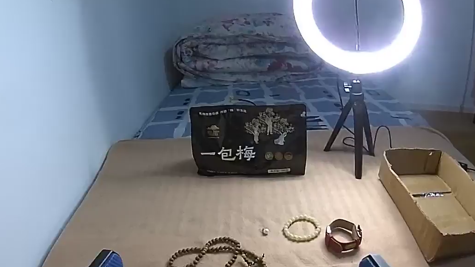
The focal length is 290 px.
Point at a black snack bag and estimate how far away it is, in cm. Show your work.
Pixel: (234, 139)
Edge pixels: (191, 140), (306, 138)
Apparent size = √((306 − 191)² + (140 − 138)²) = 115 px
Actual size ≈ 23.6 cm
Depth = focal length × actual size / apparent size = 290 × 23.6 / 115 = 59.5 cm
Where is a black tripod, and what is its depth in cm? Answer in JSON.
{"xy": [355, 104], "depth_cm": 55.7}
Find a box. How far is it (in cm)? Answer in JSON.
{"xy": [450, 216], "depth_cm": 42.3}
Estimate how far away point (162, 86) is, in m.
1.189
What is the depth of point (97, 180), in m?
0.622
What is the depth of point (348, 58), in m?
0.506
